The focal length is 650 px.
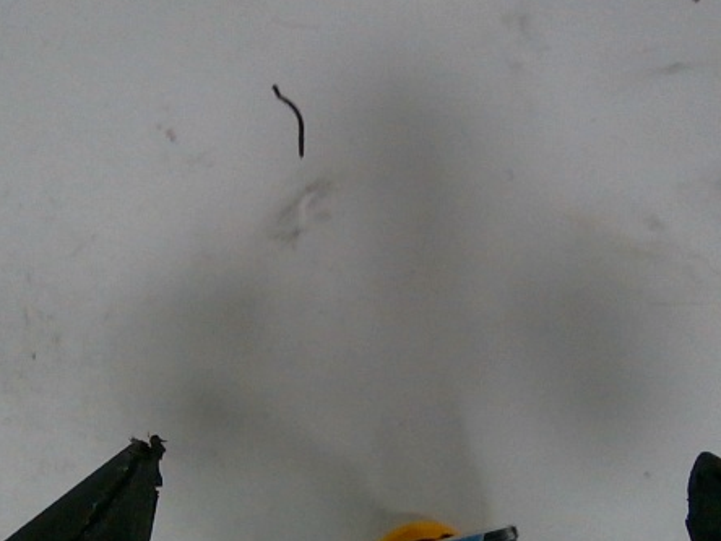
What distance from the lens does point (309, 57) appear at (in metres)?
0.27

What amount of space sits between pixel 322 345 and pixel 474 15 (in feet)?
0.52

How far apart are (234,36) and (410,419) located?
0.564ft

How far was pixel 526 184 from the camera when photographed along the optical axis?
0.25 metres

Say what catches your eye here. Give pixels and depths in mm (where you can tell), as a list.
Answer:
- worktop (520, 236): 240 mm
- yellow button (413, 535)

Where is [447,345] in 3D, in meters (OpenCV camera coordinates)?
(0.030, 0.026, 0.224)

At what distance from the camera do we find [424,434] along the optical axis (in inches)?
8.33

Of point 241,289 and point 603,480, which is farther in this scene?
point 241,289

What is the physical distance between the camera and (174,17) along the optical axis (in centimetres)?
27.6

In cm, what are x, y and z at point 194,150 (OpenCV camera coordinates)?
(-6.4, -4.6, 25.2)

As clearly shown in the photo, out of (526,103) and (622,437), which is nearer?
(622,437)

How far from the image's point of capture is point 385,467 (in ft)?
0.68

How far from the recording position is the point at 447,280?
233 millimetres

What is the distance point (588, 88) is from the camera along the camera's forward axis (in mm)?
266

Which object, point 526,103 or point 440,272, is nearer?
point 440,272

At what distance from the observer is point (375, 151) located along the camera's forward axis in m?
0.25

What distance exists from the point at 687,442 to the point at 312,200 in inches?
6.12

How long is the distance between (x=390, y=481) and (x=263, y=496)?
0.04 meters
